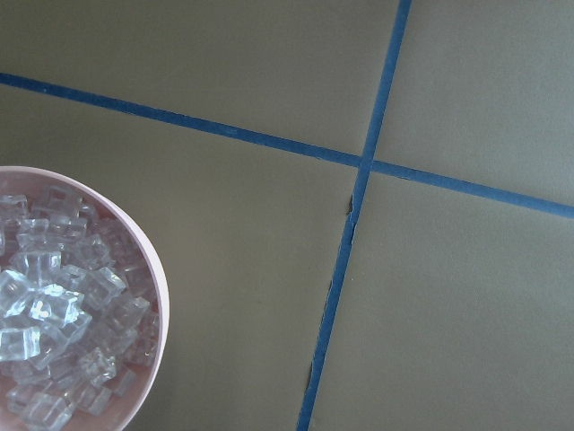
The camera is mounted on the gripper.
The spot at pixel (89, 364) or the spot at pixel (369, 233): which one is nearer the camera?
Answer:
the spot at pixel (89, 364)
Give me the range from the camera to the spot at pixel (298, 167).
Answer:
36.5 centimetres
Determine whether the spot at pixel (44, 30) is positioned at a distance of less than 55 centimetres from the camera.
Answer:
yep
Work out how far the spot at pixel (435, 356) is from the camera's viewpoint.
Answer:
36.6 centimetres
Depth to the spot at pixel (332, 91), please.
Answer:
36.5 centimetres
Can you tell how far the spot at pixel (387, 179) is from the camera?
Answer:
36.5 centimetres
